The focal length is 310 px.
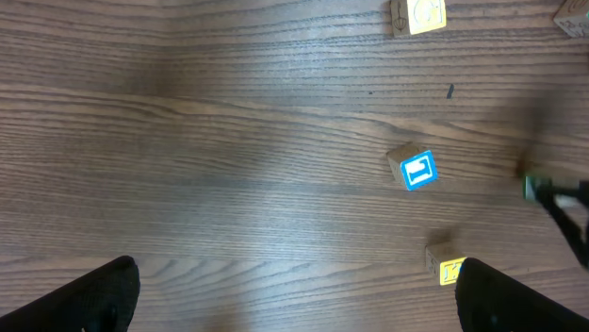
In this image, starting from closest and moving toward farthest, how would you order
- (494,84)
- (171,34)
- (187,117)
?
(171,34)
(187,117)
(494,84)

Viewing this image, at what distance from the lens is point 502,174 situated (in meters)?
0.32

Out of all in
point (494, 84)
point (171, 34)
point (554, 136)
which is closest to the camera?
point (171, 34)

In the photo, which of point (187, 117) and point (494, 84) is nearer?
point (187, 117)

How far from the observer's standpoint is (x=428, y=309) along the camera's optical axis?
374 mm

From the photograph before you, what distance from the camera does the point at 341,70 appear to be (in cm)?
27.0

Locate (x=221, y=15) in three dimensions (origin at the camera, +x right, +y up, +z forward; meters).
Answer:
(-0.058, 0.121, 0.245)

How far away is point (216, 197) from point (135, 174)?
7.5 cm

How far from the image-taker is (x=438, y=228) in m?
0.34

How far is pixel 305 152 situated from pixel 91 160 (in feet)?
0.63

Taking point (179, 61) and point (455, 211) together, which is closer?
point (179, 61)

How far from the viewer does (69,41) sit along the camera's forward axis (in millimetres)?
237

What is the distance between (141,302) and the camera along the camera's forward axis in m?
0.32

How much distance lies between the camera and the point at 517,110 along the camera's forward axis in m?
0.30

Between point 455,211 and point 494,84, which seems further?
point 455,211

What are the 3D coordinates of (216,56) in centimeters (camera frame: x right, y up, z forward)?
(-6.5, 9.1, 25.4)

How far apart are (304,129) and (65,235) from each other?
248mm

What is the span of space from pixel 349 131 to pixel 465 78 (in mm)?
119

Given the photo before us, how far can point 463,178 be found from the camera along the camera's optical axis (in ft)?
1.05

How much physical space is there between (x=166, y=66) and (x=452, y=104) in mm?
262

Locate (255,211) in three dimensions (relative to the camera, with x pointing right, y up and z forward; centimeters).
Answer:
(-3.8, -4.5, 30.3)

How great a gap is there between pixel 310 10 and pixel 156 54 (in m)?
0.13

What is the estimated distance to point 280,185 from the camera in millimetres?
297
